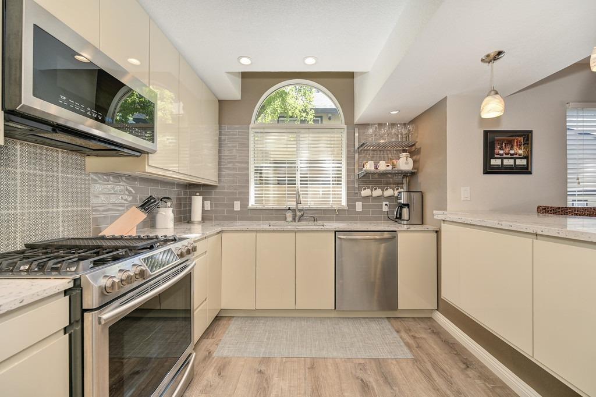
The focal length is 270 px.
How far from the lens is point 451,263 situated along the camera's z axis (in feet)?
7.74

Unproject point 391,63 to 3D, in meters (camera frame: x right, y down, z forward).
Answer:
(0.70, -1.01, 2.03)

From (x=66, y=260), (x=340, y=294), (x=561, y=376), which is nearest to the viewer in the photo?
(x=66, y=260)

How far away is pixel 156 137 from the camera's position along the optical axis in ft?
5.94

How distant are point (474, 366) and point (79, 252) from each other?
2553 millimetres

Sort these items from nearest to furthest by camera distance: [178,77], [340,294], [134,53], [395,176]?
[134,53], [178,77], [340,294], [395,176]

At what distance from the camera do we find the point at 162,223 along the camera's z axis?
239 cm

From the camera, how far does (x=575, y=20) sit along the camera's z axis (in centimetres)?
146

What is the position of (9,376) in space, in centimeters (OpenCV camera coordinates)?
(-75, 46, 70)

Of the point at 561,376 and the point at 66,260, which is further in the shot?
the point at 561,376

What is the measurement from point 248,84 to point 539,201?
3.35 metres

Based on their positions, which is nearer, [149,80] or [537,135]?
[149,80]

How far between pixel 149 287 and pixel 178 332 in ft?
1.59

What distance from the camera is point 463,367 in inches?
76.4

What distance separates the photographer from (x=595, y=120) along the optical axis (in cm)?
271

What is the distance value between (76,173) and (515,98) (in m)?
3.62

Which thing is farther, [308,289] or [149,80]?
[308,289]

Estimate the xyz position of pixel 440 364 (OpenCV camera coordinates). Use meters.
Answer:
(1.04, 1.20, 1.97)

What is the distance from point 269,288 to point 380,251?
3.86 feet

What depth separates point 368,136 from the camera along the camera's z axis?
133 inches

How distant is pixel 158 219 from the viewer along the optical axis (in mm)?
2400

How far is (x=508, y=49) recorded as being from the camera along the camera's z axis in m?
1.73

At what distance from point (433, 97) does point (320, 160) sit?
1424mm
